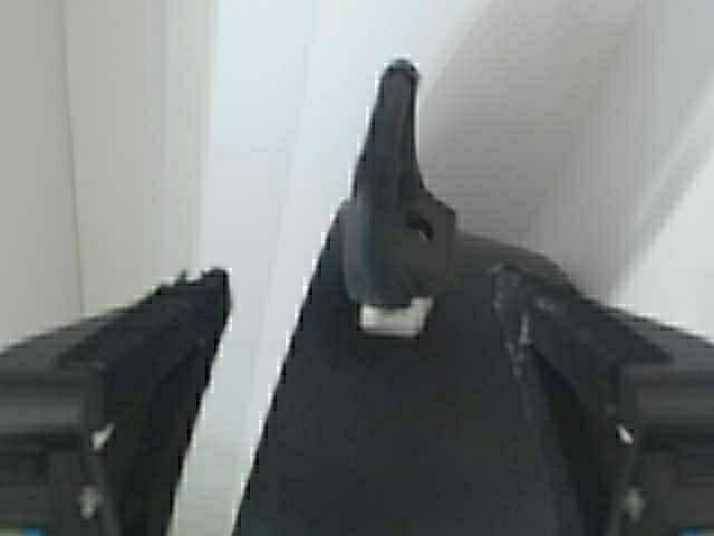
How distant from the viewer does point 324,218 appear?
44.3 centimetres

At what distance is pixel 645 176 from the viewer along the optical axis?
1.066 ft

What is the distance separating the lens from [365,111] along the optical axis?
39.6 centimetres

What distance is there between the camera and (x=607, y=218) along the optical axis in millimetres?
344

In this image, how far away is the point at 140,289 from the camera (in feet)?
1.701

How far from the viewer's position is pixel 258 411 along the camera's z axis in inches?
21.77

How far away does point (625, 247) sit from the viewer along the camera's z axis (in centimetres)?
33.0
